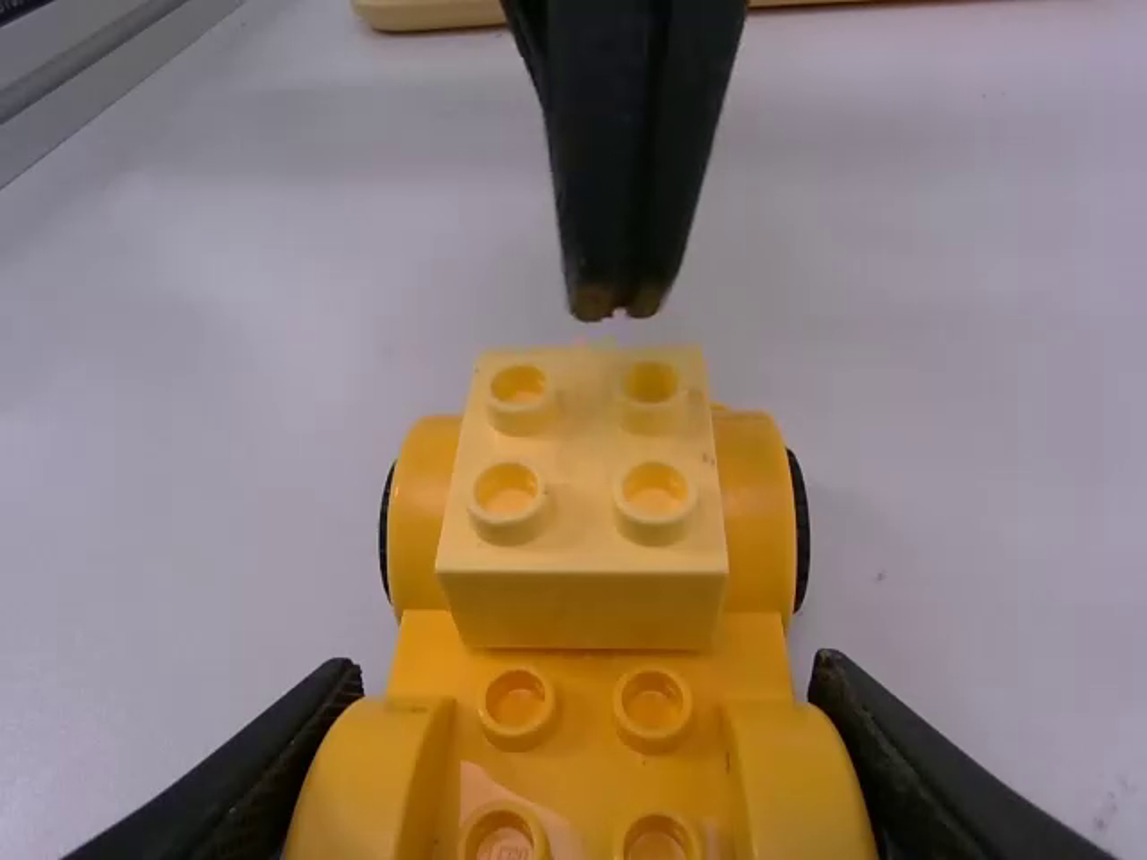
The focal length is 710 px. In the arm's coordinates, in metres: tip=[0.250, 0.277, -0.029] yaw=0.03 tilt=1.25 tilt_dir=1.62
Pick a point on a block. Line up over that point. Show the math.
Block: at (583, 538)
Where the gripper would land: (580, 695)
Error right in the picture ≈ 0.003 m
Error up in the picture ≈ 0.003 m
Picture right, in the arm's axes = (cos(yaw), sin(yaw)) = (cos(0.03), sin(0.03)) = (1.000, 0.030)
Picture up, in the arm's axes = (-sin(yaw), cos(yaw)) = (-0.030, 1.000)
Move = error right * picture right + error up * picture up = 0.003 * (1.000, 0.030) + 0.003 * (-0.030, 1.000) = (0.003, 0.003) m
Target = tip + move = (0.250, 0.277) + (0.003, 0.003) = (0.253, 0.280) m
Distance to move = sqrt(0.003^2 + 0.003^2) = 0.004 m
Lined up to begin with (within 0.02 m)? 0.004 < 0.02, so yes
